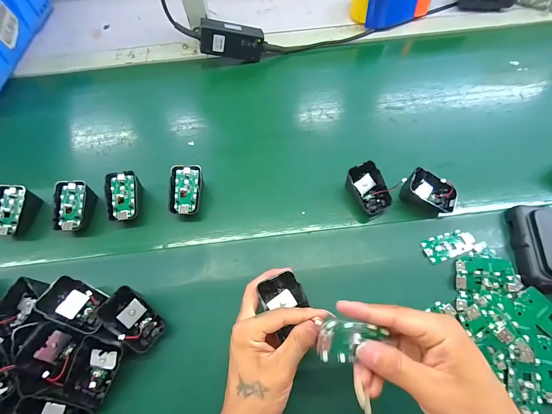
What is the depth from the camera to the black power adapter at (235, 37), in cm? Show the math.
Edge pixels: (200, 34), (263, 47)
True size across the view ≈ 12.1 cm
Size in pixels = √((263 - 200)² + (47 - 34)²) = 64 px
Focal length ≈ 270 px
Distance = focal length · true size / size in pixels = 270 · 12.1 / 64 = 51.0 cm
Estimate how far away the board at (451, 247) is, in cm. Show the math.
Edge pixels: (424, 253), (473, 237)
True size across the view ≈ 6.7 cm
Size in pixels = √((473 - 424)² + (253 - 237)²) = 52 px
Distance = focal length · true size / size in pixels = 270 · 6.7 / 52 = 34.8 cm
